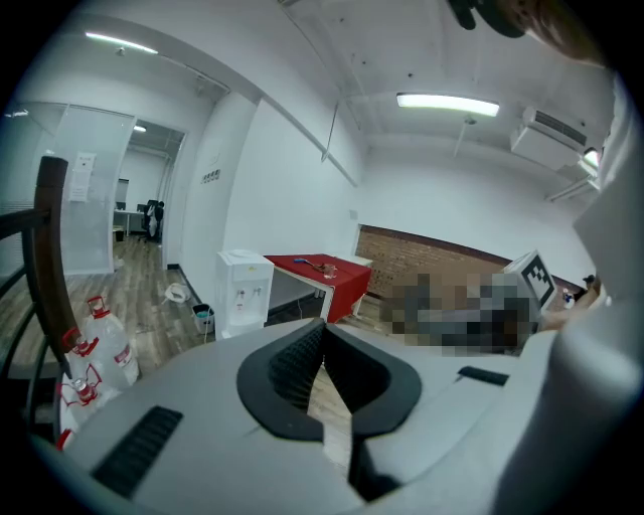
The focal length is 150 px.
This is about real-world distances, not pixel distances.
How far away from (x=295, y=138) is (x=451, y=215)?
8.447 ft

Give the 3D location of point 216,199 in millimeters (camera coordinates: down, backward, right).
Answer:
(-474, -1099, -883)

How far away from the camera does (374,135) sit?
7.514 feet

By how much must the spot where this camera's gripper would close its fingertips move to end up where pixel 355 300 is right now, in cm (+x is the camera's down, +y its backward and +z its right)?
(39.3, -135.9, 33.4)

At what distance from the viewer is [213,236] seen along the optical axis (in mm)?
1117

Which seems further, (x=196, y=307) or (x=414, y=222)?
(x=414, y=222)

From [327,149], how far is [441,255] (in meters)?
2.455

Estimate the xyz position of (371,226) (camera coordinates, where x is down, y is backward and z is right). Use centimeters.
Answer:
(-55.6, -281.9, 96.6)

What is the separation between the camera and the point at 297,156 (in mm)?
1358

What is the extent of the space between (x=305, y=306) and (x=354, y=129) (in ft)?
9.495

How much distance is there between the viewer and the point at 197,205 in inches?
55.31

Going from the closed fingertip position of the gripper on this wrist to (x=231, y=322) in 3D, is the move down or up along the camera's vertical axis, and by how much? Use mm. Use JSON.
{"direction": "down", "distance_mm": 339}

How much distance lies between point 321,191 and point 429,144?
87.20 inches

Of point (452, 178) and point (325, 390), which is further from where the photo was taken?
point (452, 178)

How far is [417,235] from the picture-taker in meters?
2.424

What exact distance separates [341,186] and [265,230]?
1.453 meters

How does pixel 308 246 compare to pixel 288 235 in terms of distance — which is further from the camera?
pixel 308 246

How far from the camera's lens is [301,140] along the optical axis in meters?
1.330

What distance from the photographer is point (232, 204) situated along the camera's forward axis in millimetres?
1003

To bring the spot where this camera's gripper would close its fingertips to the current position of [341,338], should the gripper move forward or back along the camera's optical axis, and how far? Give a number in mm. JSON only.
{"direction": "back", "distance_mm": 23}

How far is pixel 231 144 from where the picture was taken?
1023 millimetres

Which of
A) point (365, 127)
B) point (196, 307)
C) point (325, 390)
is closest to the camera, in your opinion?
point (325, 390)

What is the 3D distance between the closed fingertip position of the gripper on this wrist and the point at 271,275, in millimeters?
853

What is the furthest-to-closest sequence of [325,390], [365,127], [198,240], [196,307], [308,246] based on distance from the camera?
[365,127] → [308,246] → [198,240] → [196,307] → [325,390]

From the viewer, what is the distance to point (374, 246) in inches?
111.33

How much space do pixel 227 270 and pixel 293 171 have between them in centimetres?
114.7

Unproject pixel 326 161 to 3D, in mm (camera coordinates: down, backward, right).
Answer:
(-1196, -1750, 64)
